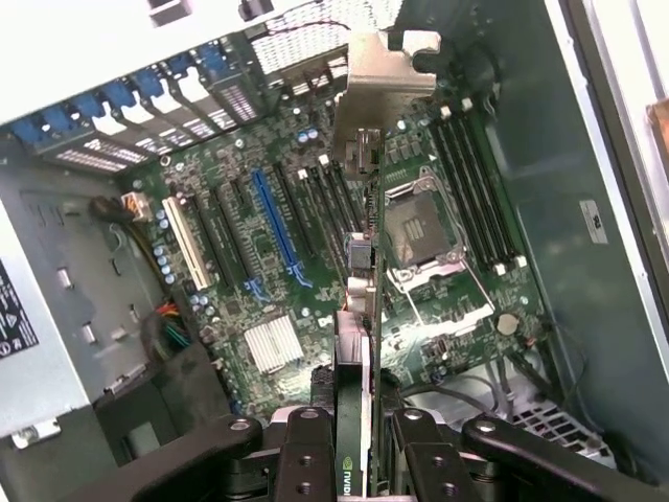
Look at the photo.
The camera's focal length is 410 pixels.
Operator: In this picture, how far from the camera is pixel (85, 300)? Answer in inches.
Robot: ~10.6 in
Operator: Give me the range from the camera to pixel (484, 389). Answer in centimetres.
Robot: ~40.0 cm
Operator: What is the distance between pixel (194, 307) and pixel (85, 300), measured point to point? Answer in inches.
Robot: ~4.3 in
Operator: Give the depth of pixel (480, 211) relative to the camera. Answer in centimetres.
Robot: ~37.6 cm
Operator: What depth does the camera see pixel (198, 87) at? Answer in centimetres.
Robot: ~26.5 cm
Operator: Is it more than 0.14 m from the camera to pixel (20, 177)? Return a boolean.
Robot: true
